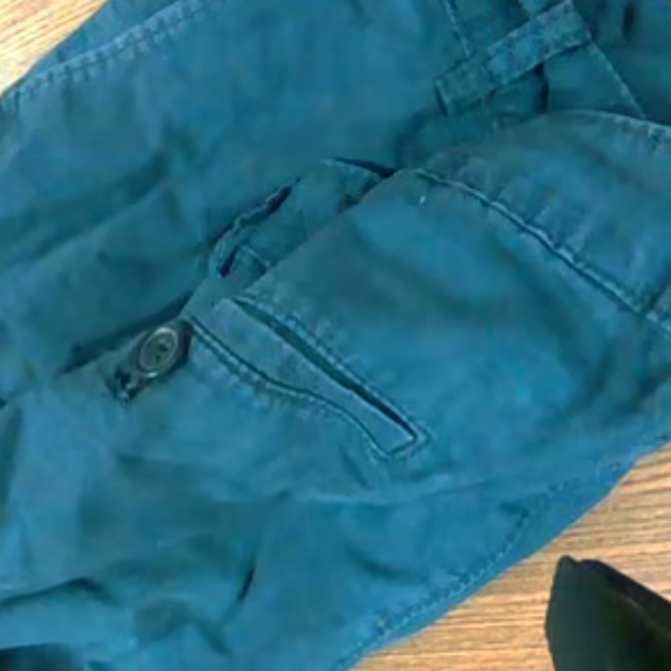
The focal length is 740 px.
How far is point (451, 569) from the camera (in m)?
0.228
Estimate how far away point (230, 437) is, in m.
0.198
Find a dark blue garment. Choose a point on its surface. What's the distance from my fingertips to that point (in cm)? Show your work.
Where the fingertips would meet: at (257, 591), depth ≈ 9.5 cm
Dark blue garment: at (390, 153), depth ≈ 23.4 cm
Forward = object depth − fingertip depth = 23.4 − 9.5 = 13.9 cm
Right of the fingertips ≈ 4.2 cm
Down from the fingertips ≈ -8.8 cm
Total distance = √(forward² + right² + down²) = √(13.9² + 4.2² + (-8.8)²) = 17.0 cm
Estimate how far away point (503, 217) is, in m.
0.182
